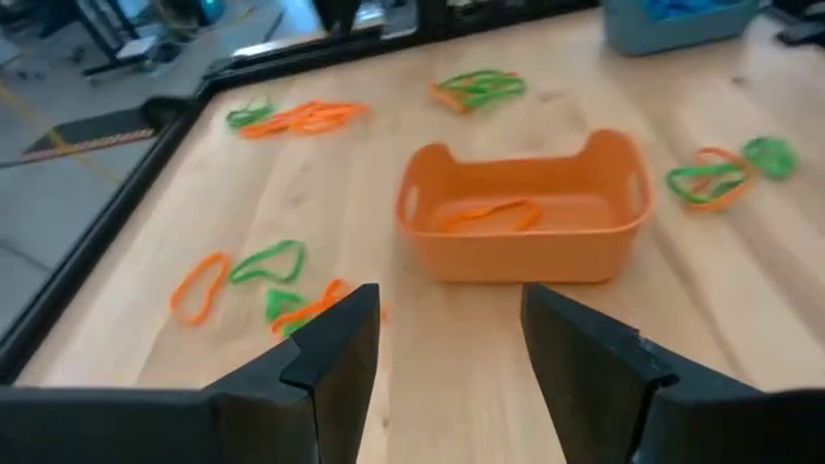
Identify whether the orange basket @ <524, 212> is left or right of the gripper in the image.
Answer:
Right!
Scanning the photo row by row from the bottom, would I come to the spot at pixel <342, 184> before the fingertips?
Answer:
No.
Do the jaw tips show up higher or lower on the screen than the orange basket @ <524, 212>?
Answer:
The jaw tips are lower in the image.
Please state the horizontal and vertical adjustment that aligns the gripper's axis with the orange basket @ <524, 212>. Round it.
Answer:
Shift 7 cm to the right and 4 cm down.
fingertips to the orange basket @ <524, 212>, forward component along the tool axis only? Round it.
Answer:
21 cm from the fingertips.
